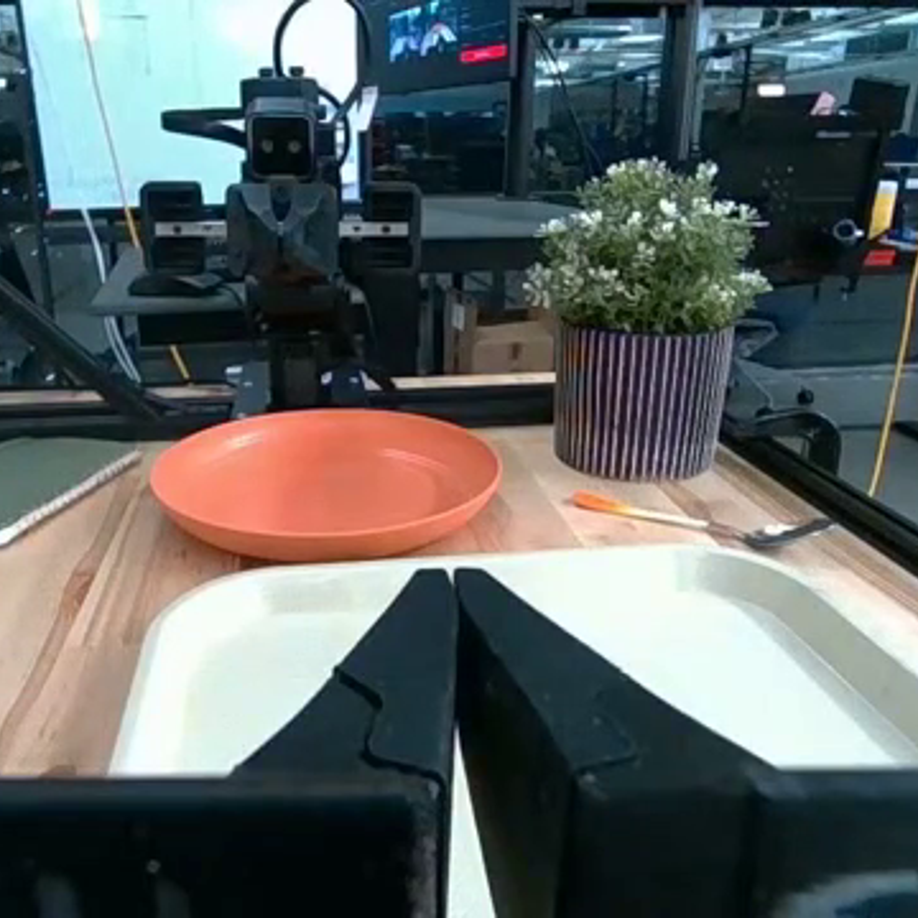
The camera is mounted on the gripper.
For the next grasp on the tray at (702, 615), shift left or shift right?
right
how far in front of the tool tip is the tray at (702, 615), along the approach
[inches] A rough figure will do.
13 in
